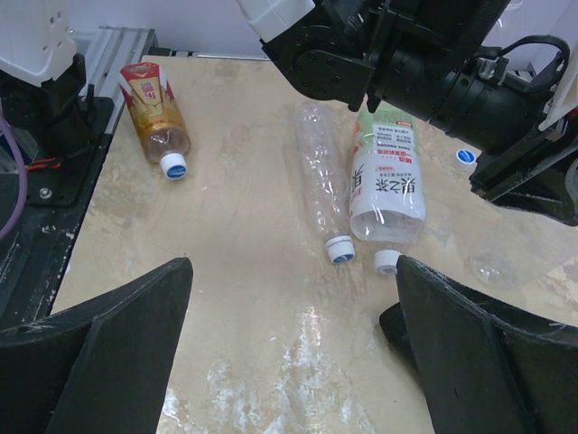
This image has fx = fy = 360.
If the gripper sweeps from the far left of the camera view to the far right, does it pass the white cap at column 386, row 262 after or before passing its current position?
=> after
If the camera had to dodge the green-label bottle at column 386, row 181, which way should it dodge, left or right?
=> left
